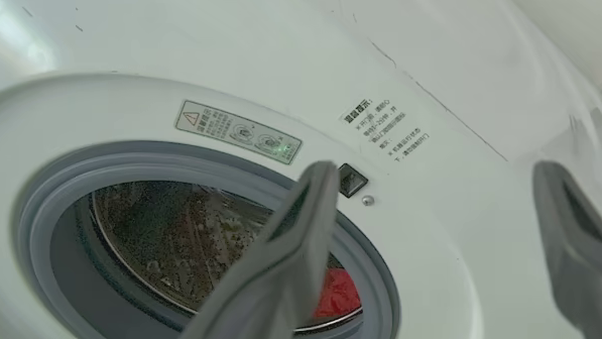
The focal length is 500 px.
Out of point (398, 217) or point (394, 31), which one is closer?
point (394, 31)

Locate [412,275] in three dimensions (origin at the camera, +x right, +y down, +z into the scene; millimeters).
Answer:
(92, 89, 410)

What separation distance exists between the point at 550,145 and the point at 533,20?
54.9cm

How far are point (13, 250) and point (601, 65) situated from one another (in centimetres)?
90.3

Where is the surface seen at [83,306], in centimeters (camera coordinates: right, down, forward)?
(-20.8, 13.3, 55.4)

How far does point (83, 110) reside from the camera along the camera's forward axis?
385 mm

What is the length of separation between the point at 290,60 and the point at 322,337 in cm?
40.3

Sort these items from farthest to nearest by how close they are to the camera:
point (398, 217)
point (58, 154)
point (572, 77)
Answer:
point (572, 77) > point (58, 154) > point (398, 217)

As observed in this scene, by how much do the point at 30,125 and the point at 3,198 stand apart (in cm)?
9.5

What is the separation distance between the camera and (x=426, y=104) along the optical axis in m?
0.291

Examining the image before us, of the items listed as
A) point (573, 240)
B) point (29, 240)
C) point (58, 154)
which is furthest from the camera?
point (29, 240)

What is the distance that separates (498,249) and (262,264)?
29.8 cm

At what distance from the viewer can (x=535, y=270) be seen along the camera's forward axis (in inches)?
13.71

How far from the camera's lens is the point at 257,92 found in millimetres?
315

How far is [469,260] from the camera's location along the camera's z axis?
0.356 m

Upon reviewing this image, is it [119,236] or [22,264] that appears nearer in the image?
[22,264]

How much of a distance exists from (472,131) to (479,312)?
0.172m

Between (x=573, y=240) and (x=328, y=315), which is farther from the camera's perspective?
(x=328, y=315)

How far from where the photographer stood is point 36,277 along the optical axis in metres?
0.520

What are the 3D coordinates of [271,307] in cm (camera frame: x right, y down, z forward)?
(-0.4, 2.1, 8.2)

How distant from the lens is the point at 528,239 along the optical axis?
33.2 centimetres

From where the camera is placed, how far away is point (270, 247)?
91mm

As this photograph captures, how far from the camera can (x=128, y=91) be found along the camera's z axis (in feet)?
1.197
